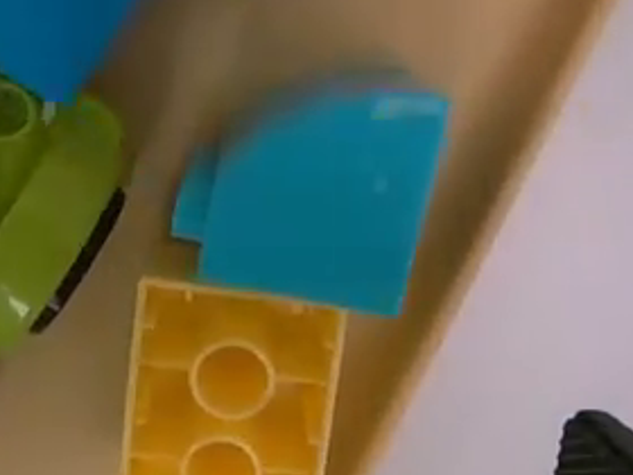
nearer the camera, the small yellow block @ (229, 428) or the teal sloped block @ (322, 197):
The teal sloped block.
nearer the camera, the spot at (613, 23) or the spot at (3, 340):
The spot at (3, 340).
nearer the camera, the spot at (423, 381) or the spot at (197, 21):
The spot at (197, 21).
